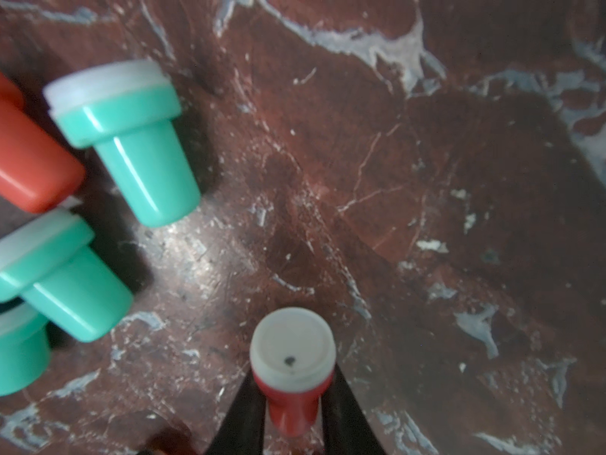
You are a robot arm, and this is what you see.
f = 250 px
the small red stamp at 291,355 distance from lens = 7.4 centimetres
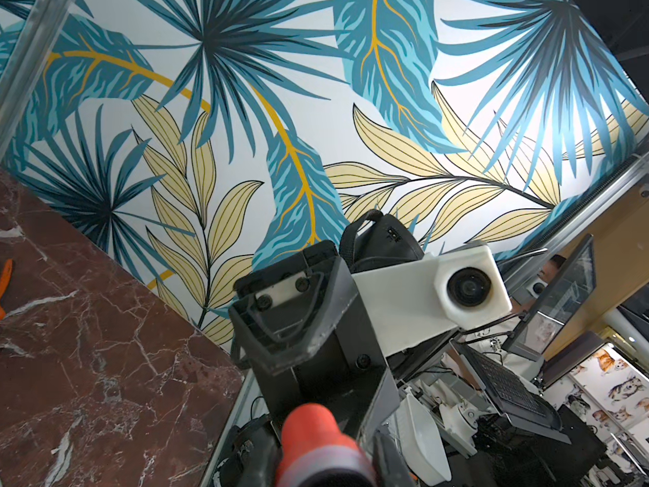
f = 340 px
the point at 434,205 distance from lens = 72.5 centimetres
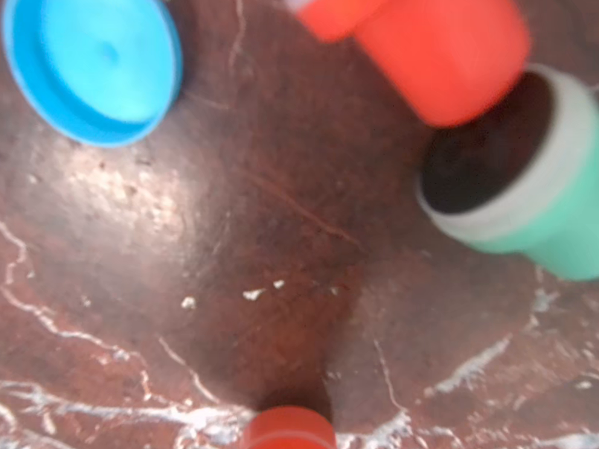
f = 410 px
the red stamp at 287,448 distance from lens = 8.7 centimetres
